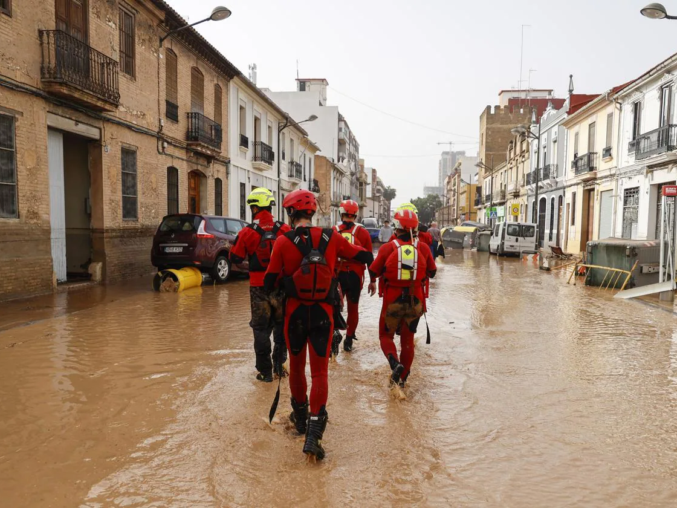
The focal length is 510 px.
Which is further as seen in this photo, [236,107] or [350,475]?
[236,107]

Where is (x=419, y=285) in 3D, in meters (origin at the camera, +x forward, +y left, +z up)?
(4.82, -0.76, -0.30)

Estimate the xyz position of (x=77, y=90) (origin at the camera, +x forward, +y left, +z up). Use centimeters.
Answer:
(1063, 542, 339)

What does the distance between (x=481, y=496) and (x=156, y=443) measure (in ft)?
7.33

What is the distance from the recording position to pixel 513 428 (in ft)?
13.3

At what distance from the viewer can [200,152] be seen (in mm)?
17617

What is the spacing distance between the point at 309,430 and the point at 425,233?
4473 mm

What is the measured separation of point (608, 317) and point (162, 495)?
27.8ft

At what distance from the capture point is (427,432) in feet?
13.1

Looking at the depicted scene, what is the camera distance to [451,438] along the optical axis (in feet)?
12.7

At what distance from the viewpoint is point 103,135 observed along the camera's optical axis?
1232 cm

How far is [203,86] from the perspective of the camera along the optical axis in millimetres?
18195

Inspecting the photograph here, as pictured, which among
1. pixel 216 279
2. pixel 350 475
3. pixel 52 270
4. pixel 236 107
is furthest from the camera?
pixel 236 107

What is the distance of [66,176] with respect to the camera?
12998 millimetres

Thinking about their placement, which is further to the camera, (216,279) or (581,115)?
(581,115)

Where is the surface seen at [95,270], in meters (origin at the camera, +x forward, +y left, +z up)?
(12.27, 5.82, -0.38)

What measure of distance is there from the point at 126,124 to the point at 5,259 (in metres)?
5.32

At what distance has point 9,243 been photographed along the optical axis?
9.33 metres

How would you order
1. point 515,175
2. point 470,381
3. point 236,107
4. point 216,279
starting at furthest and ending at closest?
point 515,175 → point 236,107 → point 216,279 → point 470,381

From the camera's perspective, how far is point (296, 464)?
3389 millimetres

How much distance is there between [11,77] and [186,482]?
9244mm

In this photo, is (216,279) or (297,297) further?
(216,279)

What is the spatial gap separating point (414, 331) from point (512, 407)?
1073 millimetres
